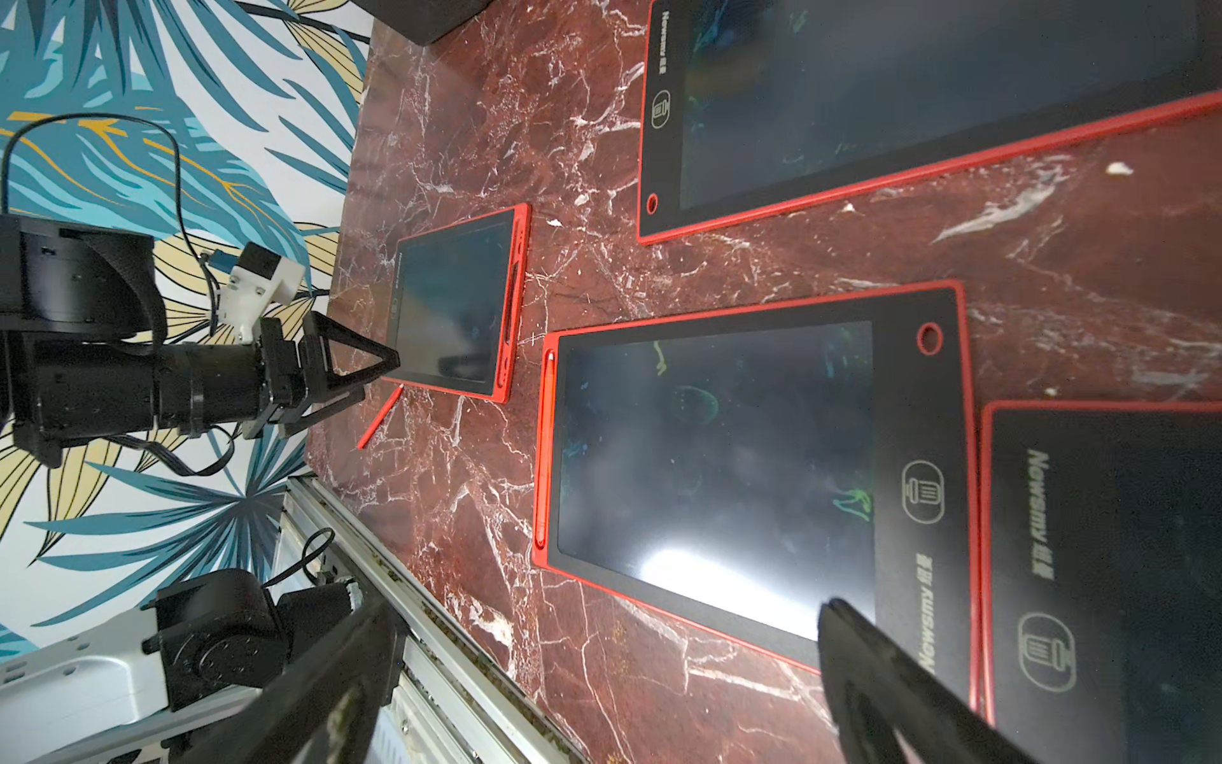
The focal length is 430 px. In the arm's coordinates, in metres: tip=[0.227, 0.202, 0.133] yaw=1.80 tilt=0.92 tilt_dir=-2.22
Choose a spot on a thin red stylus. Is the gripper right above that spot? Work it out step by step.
Thin red stylus: at (396, 393)
Spot straight below the gripper: (781, 548)
Gap right in the image ≈ -0.379 m
Gap up in the image ≈ 0.101 m
Image right, in the arm's axes = (cos(yaw), sin(yaw)) = (cos(1.80), sin(1.80)) = (-0.227, 0.974)
Image up, in the arm's axes = (-sin(yaw), cos(yaw)) = (-0.974, -0.227)
Move = gap right × image right + gap up × image up = -0.379 × (-0.227, 0.974) + 0.101 × (-0.974, -0.227) = (-0.012, -0.392) m
New position = tip + move = (0.227, 0.202) + (-0.012, -0.392) = (0.215, -0.190) m
Length of the move = √((-0.012)² + (-0.392)²) = 0.392 m
Lined up (within 0.02 m)? 0.392 ≥ 0.02, so no
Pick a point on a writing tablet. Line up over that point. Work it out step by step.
Writing tablet: at (808, 102)
Spot straight below the gripper: (781, 548)
Gap right in the image ≈ 0.030 m
Gap up in the image ≈ 0.184 m
Image right, in the arm's axes = (cos(yaw), sin(yaw)) = (cos(1.80), sin(1.80)) = (-0.227, 0.974)
Image up, in the arm's axes = (-sin(yaw), cos(yaw)) = (-0.974, -0.227)
Move = gap right × image right + gap up × image up = 0.030 × (-0.227, 0.974) + 0.184 × (-0.974, -0.227) = (-0.186, -0.013) m
New position = tip + move = (0.227, 0.202) + (-0.186, -0.013) = (0.041, 0.189) m
Length of the move = √((-0.186)² + (-0.013)²) = 0.186 m
Lined up before the move (within 0.02 m)? 0.186 ≥ 0.02, so no
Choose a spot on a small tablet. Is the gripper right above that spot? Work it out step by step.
Small tablet: at (460, 272)
Spot straight below the gripper: (781, 548)
Gap right in the image ≈ -0.259 m
Gap up in the image ≈ 0.189 m
Image right, in the arm's axes = (cos(yaw), sin(yaw)) = (cos(1.80), sin(1.80)) = (-0.227, 0.974)
Image up, in the arm's axes = (-sin(yaw), cos(yaw)) = (-0.974, -0.227)
Move = gap right × image right + gap up × image up = -0.259 × (-0.227, 0.974) + 0.189 × (-0.974, -0.227) = (-0.125, -0.295) m
New position = tip + move = (0.227, 0.202) + (-0.125, -0.295) = (0.102, -0.093) m
Length of the move = √((-0.125)² + (-0.295)²) = 0.320 m
Lined up (within 0.02 m)? 0.320 ≥ 0.02, so no
